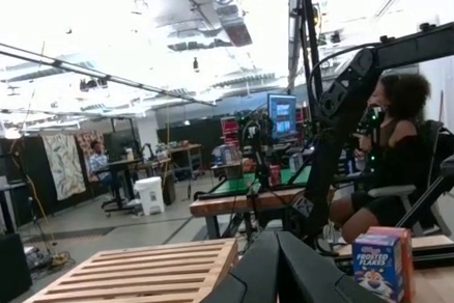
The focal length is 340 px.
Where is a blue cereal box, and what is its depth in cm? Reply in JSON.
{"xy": [376, 248], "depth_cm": 57.3}
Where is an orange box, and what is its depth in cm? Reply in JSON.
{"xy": [390, 231], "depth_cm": 59.9}
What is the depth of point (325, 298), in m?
0.06
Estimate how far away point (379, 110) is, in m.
1.87
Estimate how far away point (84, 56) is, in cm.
499.4
